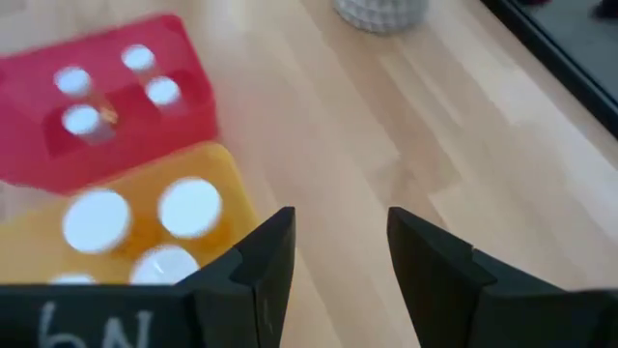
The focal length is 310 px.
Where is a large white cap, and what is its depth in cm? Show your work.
Location: (166, 265)
Opposite edges: (135, 264), (197, 264)
Size in pixels = 197 - 135 = 62 px
Actual size ≈ 4.1 cm
Distance = focal length * actual size / size in pixels = 310 * 4.1 / 62 = 20.5 cm
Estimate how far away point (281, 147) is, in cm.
33.2
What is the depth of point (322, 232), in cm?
29.6
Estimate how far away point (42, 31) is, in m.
0.382
